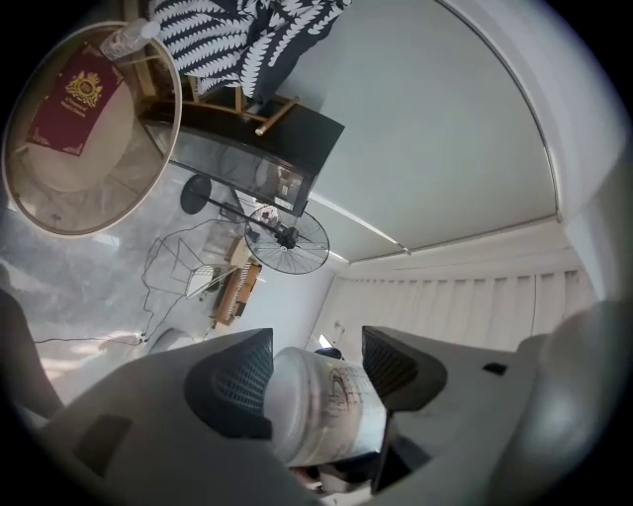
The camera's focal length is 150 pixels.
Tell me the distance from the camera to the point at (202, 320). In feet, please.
About 8.6 ft
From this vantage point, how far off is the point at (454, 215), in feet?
About 3.5 ft
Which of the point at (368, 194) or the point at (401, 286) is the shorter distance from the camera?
The point at (368, 194)
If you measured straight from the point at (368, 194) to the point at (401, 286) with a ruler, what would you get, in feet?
About 5.8 ft
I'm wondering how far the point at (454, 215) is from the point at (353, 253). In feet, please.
About 6.8 ft
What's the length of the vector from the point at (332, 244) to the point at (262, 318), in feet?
About 9.7 ft
